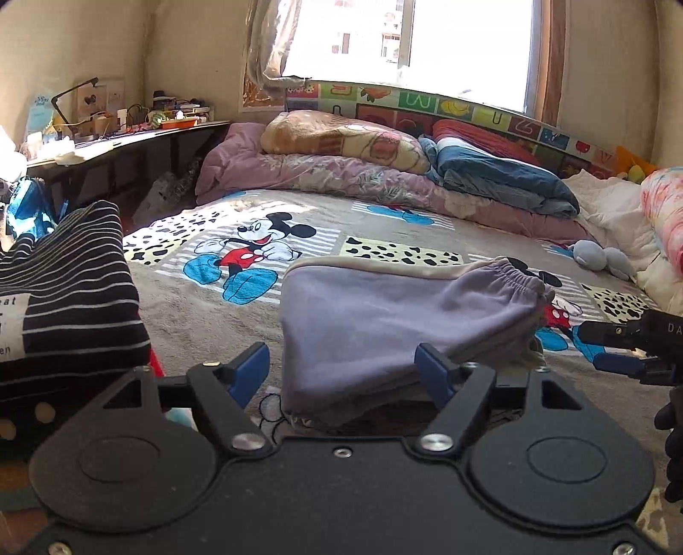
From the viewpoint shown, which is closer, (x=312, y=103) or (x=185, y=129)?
(x=185, y=129)

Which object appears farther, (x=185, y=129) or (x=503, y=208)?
(x=185, y=129)

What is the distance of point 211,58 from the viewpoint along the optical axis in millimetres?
1278

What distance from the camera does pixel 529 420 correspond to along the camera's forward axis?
0.198 feet

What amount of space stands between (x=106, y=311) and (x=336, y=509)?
5.97 inches

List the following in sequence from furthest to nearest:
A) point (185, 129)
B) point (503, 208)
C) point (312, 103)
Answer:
point (312, 103) → point (185, 129) → point (503, 208)

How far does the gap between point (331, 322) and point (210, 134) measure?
4.958 ft

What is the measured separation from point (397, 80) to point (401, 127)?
253 millimetres

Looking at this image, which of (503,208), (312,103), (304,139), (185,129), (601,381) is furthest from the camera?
(312,103)

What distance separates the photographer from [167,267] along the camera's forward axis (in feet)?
1.703

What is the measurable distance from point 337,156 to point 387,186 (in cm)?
21.4

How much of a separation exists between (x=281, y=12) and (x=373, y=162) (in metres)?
0.843

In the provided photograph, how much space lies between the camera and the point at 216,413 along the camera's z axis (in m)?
0.068

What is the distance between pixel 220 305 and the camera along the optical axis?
445 mm

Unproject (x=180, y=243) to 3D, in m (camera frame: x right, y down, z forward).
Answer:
(-0.340, -0.066, 0.603)

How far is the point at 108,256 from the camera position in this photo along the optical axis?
0.162 meters

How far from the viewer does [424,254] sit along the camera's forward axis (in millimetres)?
669

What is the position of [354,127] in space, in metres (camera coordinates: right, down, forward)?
(0.042, -0.516, 1.036)

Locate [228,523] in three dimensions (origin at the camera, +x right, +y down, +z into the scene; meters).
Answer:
(-0.019, 0.041, 0.038)

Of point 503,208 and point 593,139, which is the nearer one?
point 503,208

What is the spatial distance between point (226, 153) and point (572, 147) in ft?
5.099

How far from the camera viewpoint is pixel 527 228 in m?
0.900

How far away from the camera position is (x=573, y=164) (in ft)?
3.887
